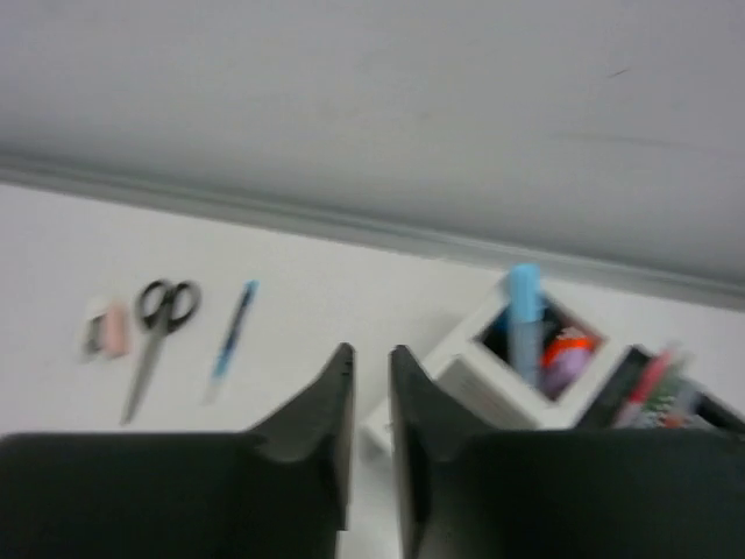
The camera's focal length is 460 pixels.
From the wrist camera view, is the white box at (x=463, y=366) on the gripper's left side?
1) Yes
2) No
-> 2
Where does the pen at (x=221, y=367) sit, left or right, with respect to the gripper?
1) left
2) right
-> 1
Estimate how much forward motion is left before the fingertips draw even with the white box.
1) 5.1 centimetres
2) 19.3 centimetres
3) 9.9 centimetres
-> 3
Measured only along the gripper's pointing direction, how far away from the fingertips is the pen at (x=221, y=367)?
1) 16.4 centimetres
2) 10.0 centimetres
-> 1
